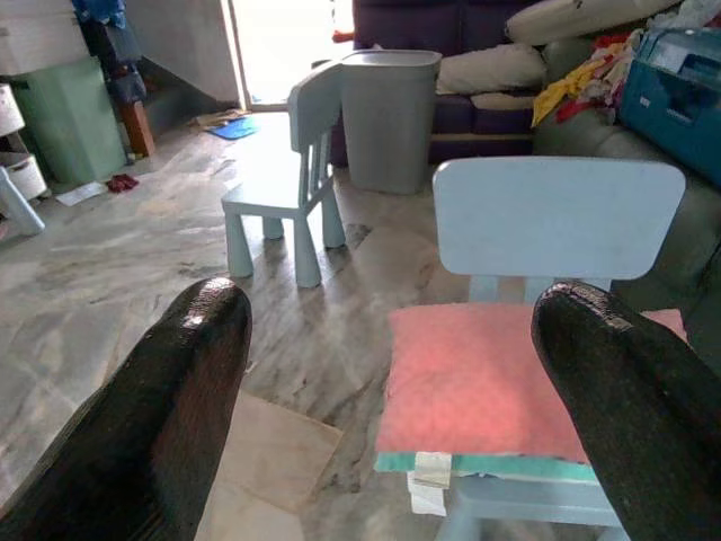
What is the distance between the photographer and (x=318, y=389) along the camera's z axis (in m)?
1.16

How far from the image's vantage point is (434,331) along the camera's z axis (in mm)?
691

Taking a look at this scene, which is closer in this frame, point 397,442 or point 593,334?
point 593,334

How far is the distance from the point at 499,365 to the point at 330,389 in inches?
24.68

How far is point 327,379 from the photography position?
1.19m

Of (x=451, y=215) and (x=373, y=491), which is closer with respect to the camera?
(x=451, y=215)

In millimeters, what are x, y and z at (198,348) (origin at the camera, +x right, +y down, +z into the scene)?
(-27, 13, 74)

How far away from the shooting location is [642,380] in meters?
0.07

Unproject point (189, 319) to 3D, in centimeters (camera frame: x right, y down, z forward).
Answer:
(-3.0, 0.9, 7.9)

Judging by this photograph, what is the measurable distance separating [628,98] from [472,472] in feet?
4.03

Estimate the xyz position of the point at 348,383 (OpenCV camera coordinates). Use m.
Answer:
(-0.044, 0.294, 1.170)

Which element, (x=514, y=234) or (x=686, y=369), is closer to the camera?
(x=686, y=369)

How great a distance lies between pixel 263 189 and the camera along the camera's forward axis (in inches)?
57.33

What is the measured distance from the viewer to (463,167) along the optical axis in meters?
0.70

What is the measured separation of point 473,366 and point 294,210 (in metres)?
0.87

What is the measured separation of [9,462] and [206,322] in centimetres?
129.2

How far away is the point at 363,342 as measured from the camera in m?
1.29

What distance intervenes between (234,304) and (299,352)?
1211 mm

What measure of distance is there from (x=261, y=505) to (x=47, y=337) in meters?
0.90

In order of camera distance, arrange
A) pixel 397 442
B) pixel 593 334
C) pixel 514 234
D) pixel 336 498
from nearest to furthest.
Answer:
pixel 593 334
pixel 397 442
pixel 514 234
pixel 336 498

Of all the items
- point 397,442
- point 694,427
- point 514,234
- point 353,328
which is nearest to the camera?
point 694,427

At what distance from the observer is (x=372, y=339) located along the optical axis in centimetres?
129.7

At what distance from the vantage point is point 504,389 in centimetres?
60.3
